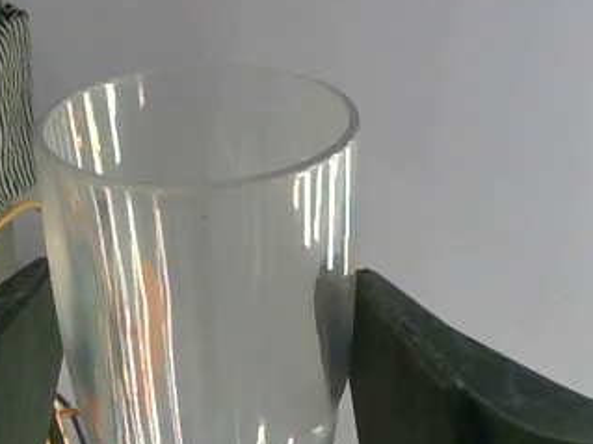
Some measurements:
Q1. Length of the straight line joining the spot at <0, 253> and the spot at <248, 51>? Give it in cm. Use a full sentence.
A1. The spot at <0, 253> and the spot at <248, 51> are 38.8cm apart.

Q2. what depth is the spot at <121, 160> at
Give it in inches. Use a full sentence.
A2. The spot at <121, 160> sits 5.4in from the camera.

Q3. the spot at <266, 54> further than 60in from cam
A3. No.

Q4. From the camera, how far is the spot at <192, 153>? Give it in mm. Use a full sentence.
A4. Relative to the camera, the spot at <192, 153> sits at a depth of 142mm.

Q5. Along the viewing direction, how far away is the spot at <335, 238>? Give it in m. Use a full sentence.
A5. Along the camera's viewing axis, the spot at <335, 238> is 0.117m out.

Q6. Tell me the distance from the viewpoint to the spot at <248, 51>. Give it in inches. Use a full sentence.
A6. From the viewpoint of this photo, the spot at <248, 51> is 32.3in away.

